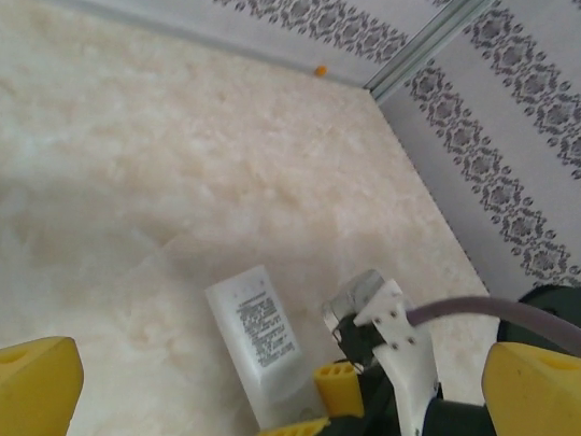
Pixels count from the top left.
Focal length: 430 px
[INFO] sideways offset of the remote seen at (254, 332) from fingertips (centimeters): left: 1.8
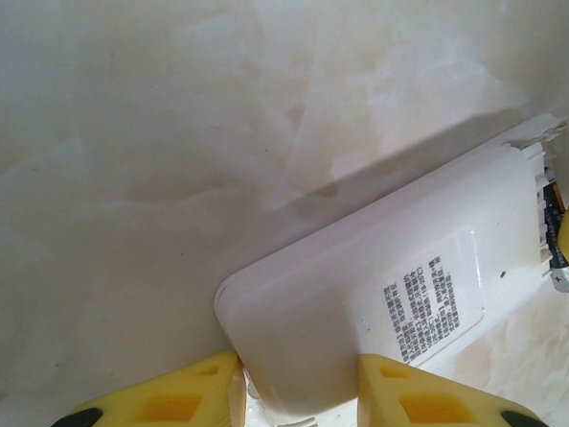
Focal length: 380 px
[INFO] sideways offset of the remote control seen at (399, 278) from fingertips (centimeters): right: 2.4
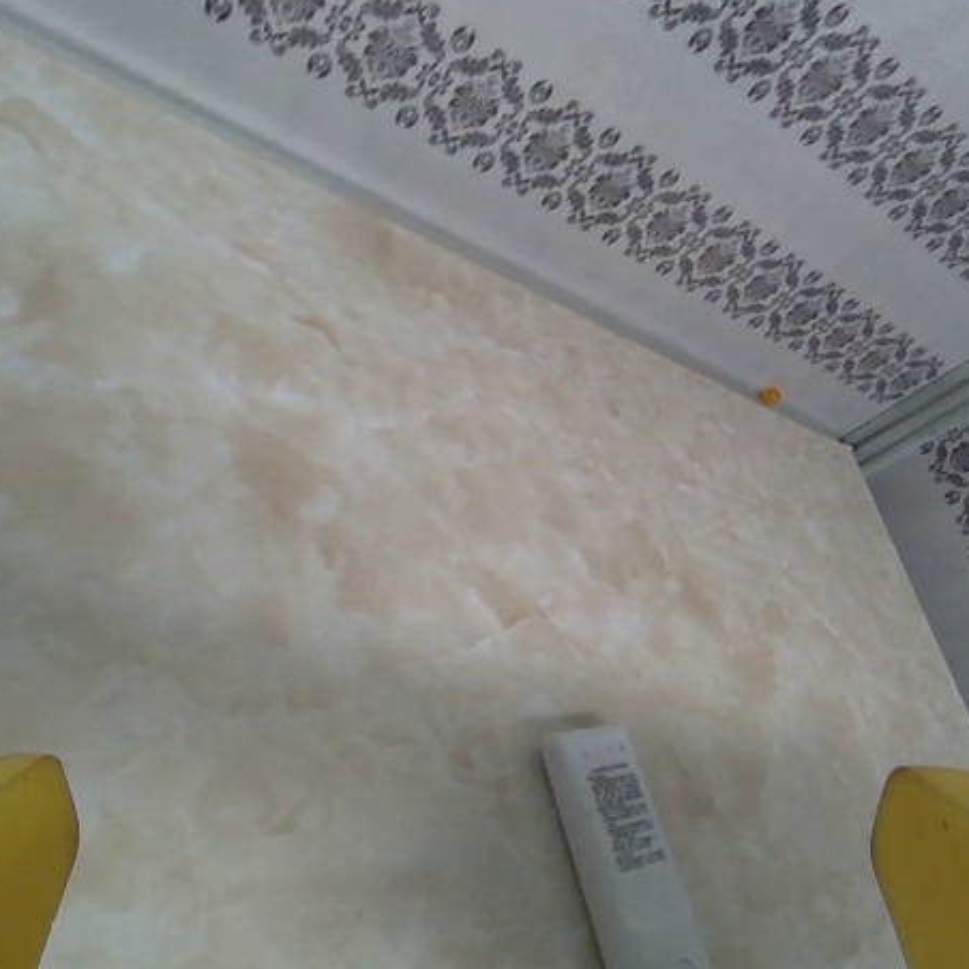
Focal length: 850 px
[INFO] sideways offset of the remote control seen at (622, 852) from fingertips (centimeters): right: 6.2
